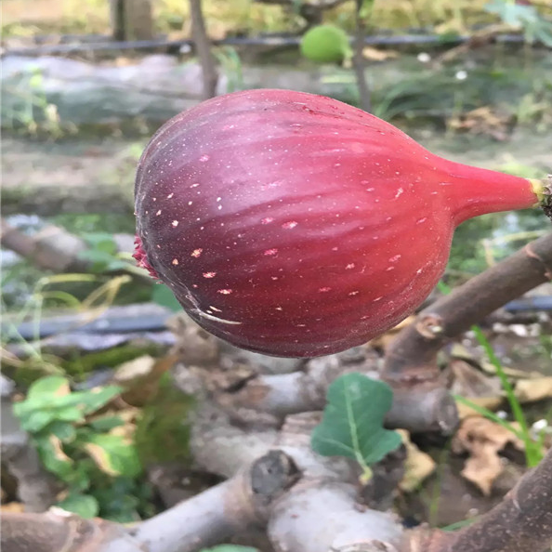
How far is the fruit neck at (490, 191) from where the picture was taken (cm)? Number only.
21.1
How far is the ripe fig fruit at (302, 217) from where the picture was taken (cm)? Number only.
19.6
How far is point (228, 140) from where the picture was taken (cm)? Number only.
20.1
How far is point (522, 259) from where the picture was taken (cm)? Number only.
30.9
